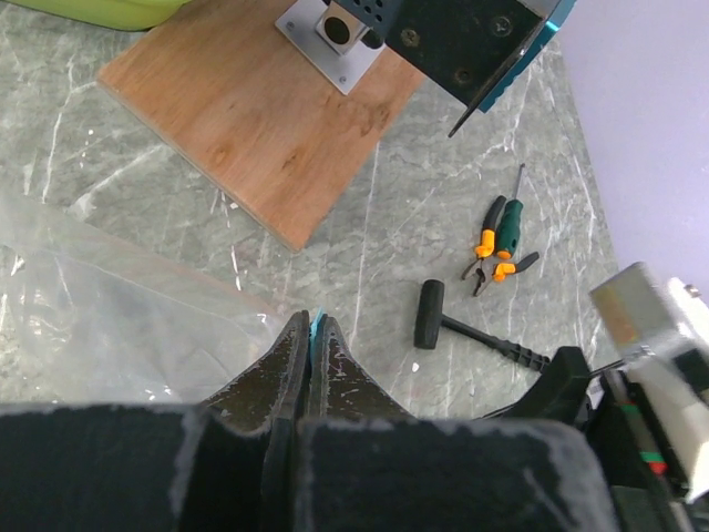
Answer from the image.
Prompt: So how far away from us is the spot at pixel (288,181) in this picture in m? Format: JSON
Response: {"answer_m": 0.449}

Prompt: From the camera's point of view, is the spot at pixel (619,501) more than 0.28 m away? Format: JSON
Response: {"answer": false}

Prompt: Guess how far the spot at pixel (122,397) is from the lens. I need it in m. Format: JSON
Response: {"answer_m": 0.350}

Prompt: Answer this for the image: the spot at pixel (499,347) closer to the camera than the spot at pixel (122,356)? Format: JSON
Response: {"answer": false}

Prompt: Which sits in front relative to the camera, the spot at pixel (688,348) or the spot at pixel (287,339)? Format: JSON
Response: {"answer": "spot at pixel (287,339)"}

